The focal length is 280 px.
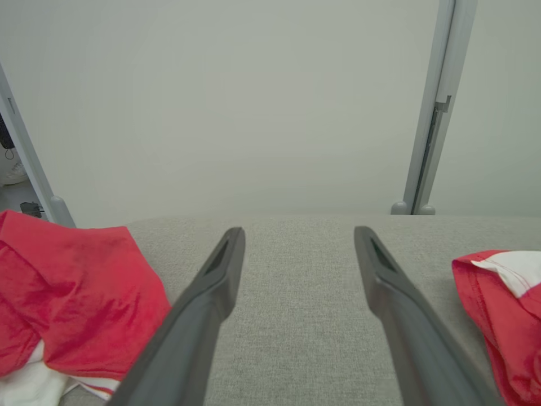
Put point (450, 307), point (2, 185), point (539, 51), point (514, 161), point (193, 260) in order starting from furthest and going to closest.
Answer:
point (2, 185) > point (514, 161) > point (539, 51) > point (193, 260) > point (450, 307)

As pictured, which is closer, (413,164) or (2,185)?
(413,164)

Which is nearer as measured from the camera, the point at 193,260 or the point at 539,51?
the point at 193,260

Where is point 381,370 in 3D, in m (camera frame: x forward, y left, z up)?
(0.183, -0.079, -0.120)

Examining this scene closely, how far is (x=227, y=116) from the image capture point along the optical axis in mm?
676

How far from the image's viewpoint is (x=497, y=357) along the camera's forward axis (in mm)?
168

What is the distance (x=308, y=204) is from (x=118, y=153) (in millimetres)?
511

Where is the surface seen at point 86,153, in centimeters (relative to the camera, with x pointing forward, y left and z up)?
(78.0, 47.5, 12.9)

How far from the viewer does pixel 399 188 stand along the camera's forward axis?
2.248 feet

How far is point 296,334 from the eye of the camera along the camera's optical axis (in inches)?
8.64

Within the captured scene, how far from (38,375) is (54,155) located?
0.771 m

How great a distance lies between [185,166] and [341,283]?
0.591 m

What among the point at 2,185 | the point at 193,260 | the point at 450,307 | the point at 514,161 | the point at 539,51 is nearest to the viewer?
the point at 450,307

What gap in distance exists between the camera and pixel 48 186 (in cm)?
85.5

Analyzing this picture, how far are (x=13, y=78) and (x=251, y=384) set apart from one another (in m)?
0.897

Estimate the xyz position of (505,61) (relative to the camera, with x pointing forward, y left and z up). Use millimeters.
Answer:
(508, -482, 294)

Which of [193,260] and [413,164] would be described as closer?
[193,260]

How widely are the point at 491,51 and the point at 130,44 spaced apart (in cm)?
75.5

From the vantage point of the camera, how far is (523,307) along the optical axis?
0.553ft

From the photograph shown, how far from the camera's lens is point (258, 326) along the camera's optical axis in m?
0.231

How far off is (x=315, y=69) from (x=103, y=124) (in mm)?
530

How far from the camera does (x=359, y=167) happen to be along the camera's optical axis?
0.677 metres

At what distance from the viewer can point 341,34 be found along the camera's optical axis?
559 mm
